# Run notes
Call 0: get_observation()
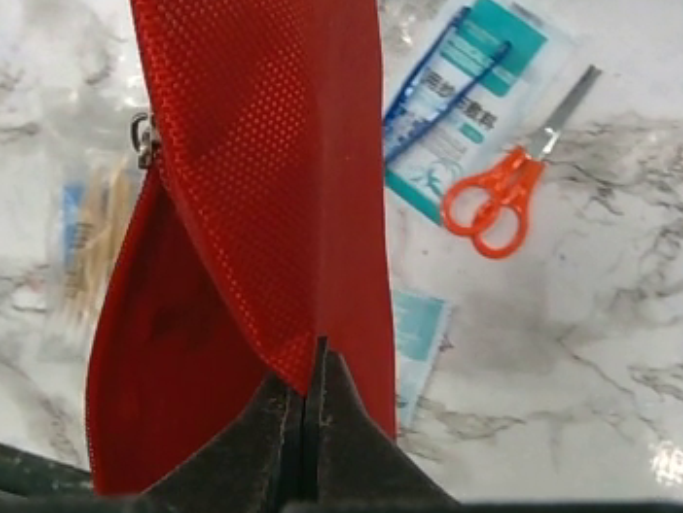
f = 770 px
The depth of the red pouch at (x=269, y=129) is 10.9 cm.
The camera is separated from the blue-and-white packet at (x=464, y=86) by 33.1 cm.
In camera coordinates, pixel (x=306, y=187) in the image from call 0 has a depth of 11.5 cm.
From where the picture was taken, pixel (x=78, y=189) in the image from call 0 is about 39.4 cm away.
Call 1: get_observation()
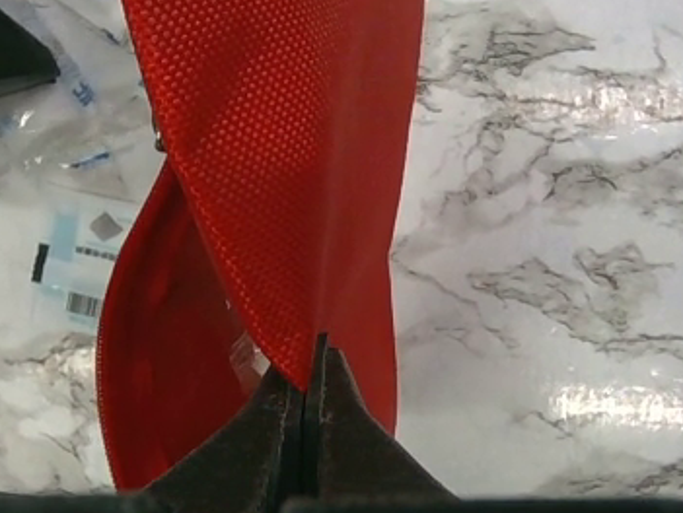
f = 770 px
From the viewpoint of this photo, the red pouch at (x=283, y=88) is 11.1 cm away.
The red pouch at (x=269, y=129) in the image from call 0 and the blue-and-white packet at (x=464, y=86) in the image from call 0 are 23.7 cm apart.
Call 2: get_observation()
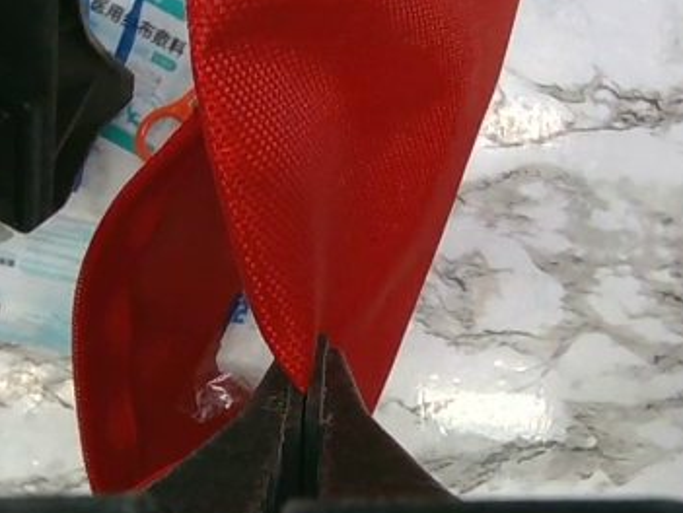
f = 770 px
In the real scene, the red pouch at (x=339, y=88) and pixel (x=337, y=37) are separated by 0.8 cm, point to point.
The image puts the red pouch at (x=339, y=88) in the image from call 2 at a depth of 11.9 cm.
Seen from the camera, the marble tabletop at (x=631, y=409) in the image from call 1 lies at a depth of 29.6 cm.
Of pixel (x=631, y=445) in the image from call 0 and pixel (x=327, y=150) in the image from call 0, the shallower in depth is pixel (x=327, y=150) in the image from call 0.
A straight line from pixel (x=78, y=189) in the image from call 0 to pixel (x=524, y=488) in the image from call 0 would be 26.3 cm long.
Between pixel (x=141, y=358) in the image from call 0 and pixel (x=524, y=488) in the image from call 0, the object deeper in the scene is pixel (x=524, y=488) in the image from call 0.
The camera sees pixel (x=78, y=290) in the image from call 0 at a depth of 39.6 cm.
